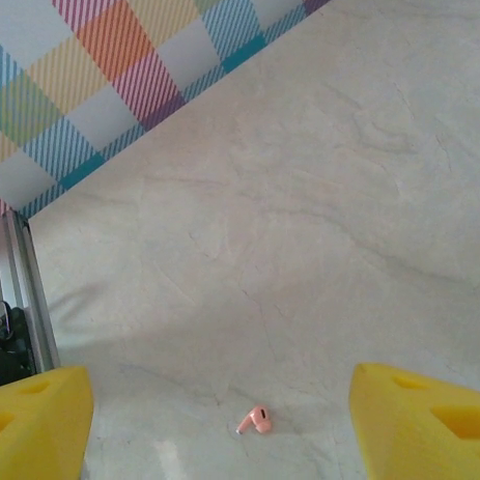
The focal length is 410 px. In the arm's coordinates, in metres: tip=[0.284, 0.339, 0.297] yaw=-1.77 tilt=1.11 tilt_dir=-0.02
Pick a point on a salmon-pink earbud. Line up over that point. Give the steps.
Salmon-pink earbud: pixel (257, 417)
Going straight down, the gripper lands: below the picture
Offset right in the picture ~ -0.066 m
Offset up in the picture ~ 0.049 m
Picture right, in the arm's axes = (cos(yaw), sin(yaw)) = (cos(-1.77), sin(-1.77)) = (-0.198, -0.980)
Picture up, in the arm's axes = (-sin(yaw), cos(yaw)) = (0.980, -0.198)
Move = offset right * picture right + offset up * picture up = -0.066 * (-0.198, -0.980) + 0.049 * (0.980, -0.198) = (0.061, 0.055) m
Target = tip + move = (0.284, 0.339) + (0.061, 0.055) = (0.345, 0.394) m
Length of the move = sqrt(0.061**2 + 0.055**2) = 0.082 m
Lined up already (within 0.02 m)? 0.082 >= 0.02, so no
